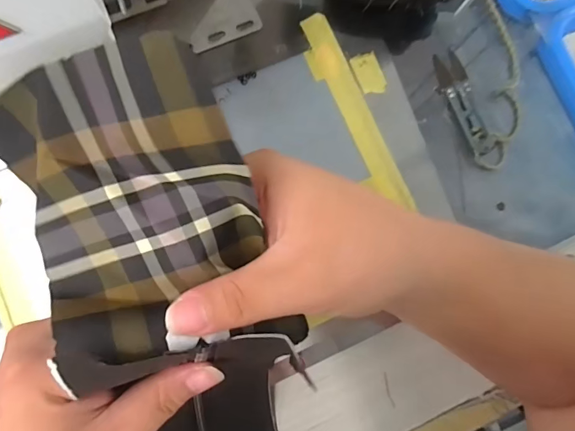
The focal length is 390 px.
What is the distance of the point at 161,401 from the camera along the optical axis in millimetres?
190

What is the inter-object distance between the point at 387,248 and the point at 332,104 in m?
0.219

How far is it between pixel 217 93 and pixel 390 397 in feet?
1.015

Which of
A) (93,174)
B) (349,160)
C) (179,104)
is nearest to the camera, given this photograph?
(179,104)

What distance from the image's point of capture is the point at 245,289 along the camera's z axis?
16.5 centimetres

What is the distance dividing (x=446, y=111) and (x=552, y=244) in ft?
0.518

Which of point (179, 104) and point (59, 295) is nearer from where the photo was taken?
point (179, 104)

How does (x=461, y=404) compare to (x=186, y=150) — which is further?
(x=461, y=404)

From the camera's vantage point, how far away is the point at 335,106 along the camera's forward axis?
0.364m

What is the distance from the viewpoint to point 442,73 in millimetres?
381

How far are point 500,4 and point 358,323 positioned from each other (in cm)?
34.1

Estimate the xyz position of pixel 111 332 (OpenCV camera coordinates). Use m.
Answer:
(-0.076, 0.050, 0.162)

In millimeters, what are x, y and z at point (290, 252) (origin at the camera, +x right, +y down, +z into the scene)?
(1, 16, 167)

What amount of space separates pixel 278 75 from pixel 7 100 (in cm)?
24.9

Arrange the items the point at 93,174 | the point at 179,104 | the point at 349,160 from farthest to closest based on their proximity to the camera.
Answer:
the point at 349,160 > the point at 93,174 > the point at 179,104

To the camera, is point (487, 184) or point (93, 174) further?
point (487, 184)

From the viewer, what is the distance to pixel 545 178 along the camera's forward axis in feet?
1.253

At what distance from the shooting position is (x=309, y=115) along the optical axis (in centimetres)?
36.1

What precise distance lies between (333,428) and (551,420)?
158mm

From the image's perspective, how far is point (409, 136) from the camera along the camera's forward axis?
36.7 cm

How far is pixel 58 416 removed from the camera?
16.4 cm

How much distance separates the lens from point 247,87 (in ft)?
1.167

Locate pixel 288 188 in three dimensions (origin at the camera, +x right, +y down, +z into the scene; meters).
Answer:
(0.000, -0.012, 0.172)
